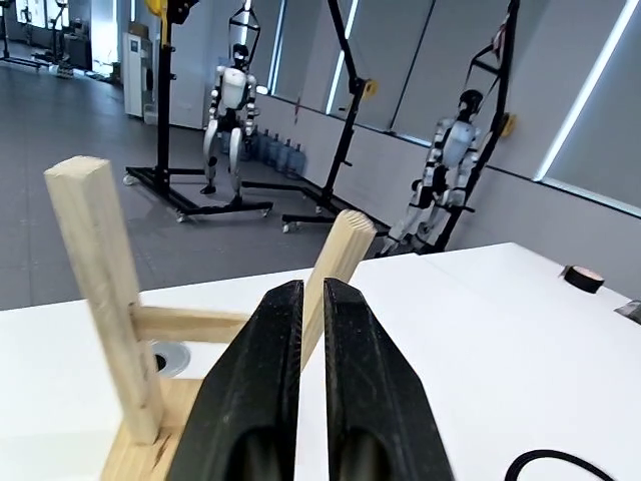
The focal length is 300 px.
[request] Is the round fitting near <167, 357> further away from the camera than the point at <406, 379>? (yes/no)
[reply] Yes.
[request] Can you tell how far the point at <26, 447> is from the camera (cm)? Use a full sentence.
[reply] The point at <26, 447> sits 24.0 cm from the camera.
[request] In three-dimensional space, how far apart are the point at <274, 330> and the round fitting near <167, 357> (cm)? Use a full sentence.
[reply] The direct distance between the point at <274, 330> and the round fitting near <167, 357> works out to 33.9 cm.
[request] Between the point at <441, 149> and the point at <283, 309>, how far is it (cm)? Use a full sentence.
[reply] The real-world distance between the point at <283, 309> and the point at <441, 149> is approximately 204.3 cm.
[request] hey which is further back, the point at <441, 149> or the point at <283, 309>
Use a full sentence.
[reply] Looking at the point at <441, 149> and the point at <283, 309>, the one further back is the point at <441, 149>.
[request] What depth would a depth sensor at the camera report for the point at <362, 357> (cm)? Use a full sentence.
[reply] In camera coordinates, the point at <362, 357> has a depth of 6.2 cm.
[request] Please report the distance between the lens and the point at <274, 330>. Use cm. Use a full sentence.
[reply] The camera sees the point at <274, 330> at a depth of 6.9 cm.
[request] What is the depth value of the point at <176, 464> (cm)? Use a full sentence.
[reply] Measured from the camera, the point at <176, 464> is 4.9 cm away.
